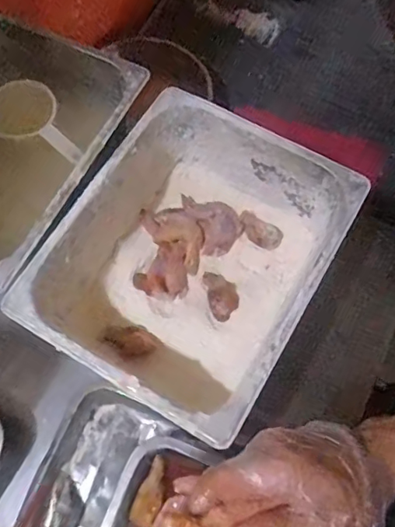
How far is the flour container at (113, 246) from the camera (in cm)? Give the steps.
Opposite edges: (257, 125), (110, 383)
True size ≈ 33.9 cm
Size in pixels = √((257 − 110)² + (383 − 125)²) = 297 px
Focal length ≈ 520 px
Depth = focal length × true size ÷ size in pixels = 520 × 33.9 ÷ 297 = 59.4 cm
